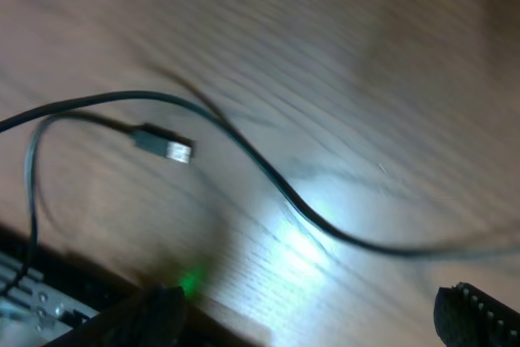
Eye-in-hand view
**Please estimate the real-world length of the black USB plug at (157, 140), taking its longest visible dimension. (Unit: centimetres) Number only.**
4.3

**The black USB plug at (157, 140) — how wide is it in reality, in centimetres? Number only.**
1.8

